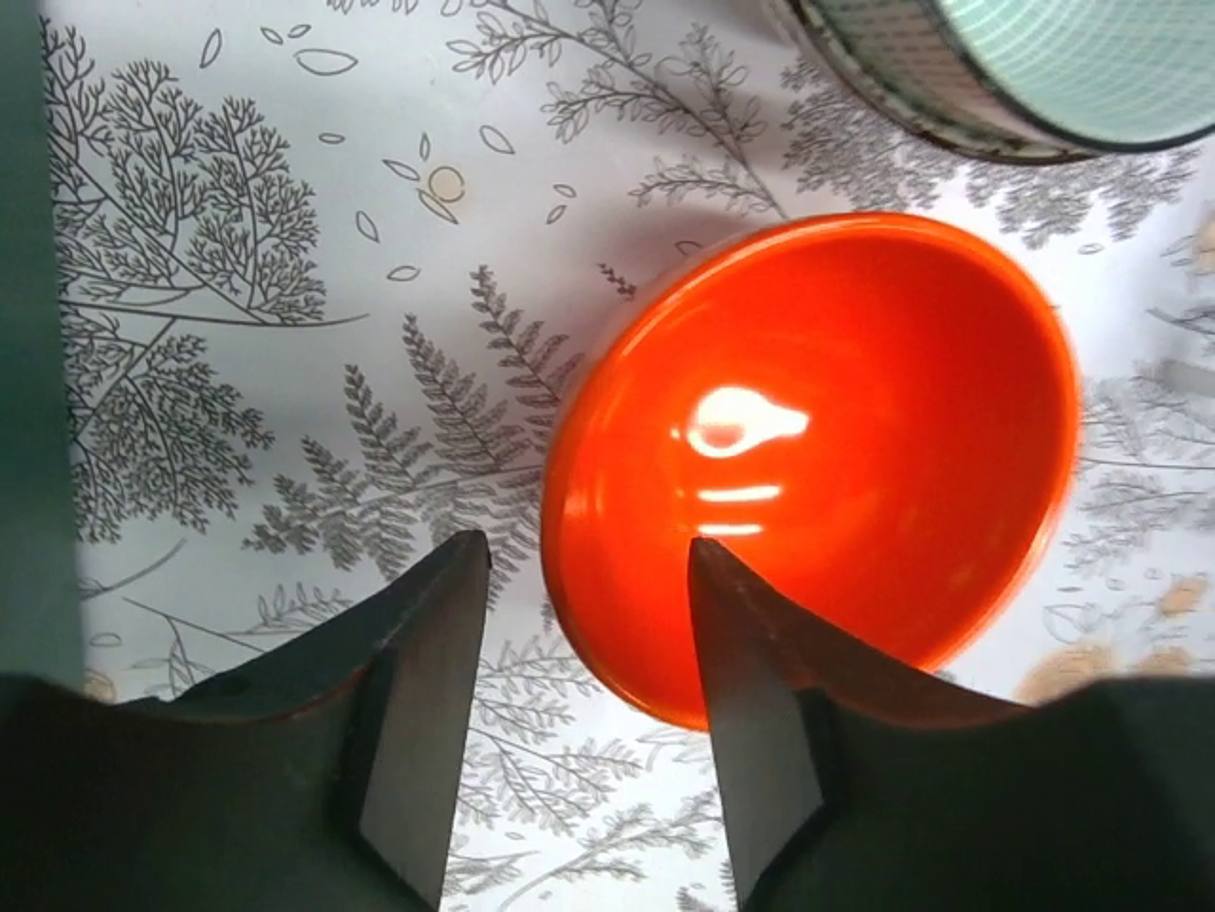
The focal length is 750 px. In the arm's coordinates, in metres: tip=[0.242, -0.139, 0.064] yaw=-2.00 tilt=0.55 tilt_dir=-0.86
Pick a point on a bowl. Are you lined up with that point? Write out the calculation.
Bowl: at (841, 399)
Spot straight below the gripper: (585, 553)
Error right in the picture ≈ 0.066 m
Error up in the picture ≈ 0.022 m
Picture right, in the arm's axes = (cos(yaw), sin(yaw)) = (cos(-2.00), sin(-2.00)) = (-0.416, -0.909)
Picture up, in the arm's axes = (-sin(yaw), cos(yaw)) = (0.909, -0.416)
Move = error right × picture right + error up × picture up = 0.066 × (-0.416, -0.909) + 0.022 × (0.909, -0.416) = (-0.007, -0.069) m
Target = tip + move = (0.242, -0.139) + (-0.007, -0.069) = (0.235, -0.208) m
Length of the move = √((-0.007)² + (-0.069)²) = 0.069 m
Lined up (within 0.02 m)? 0.069 ≥ 0.02, so no
